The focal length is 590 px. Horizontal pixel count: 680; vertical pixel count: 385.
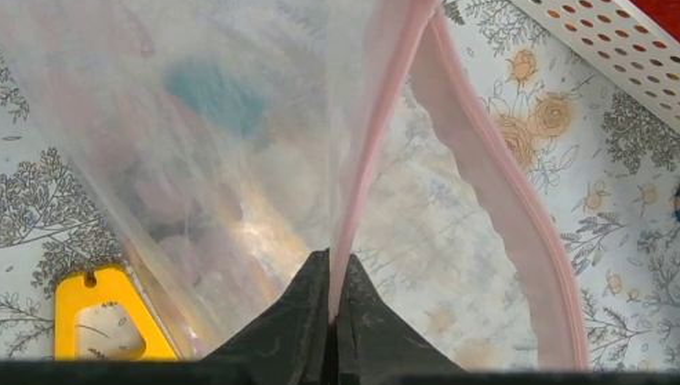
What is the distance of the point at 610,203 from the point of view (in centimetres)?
41.3

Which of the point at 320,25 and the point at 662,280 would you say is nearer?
the point at 320,25

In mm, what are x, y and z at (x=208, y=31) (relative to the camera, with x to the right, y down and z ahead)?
(-69, -85, 310)

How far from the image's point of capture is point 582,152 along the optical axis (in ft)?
1.33

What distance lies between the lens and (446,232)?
380 mm

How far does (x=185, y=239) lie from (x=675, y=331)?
359mm

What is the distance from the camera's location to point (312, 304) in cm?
10.6

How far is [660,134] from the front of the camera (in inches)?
16.61

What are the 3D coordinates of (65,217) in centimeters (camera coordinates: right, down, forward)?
(-14.9, 1.3, 32.0)

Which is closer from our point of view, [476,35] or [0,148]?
[0,148]

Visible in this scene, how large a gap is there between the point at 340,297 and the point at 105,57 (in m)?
0.26

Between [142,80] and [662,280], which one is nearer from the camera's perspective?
[142,80]

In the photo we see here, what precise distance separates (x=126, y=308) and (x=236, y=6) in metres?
0.17

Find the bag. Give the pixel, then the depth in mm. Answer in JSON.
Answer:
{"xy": [170, 60], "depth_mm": 313}

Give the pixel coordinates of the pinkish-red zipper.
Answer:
(385, 87)

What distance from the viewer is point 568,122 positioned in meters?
0.40

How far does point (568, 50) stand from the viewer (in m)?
0.40

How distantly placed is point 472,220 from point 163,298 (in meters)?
0.20

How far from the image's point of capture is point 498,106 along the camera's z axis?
1.268 ft
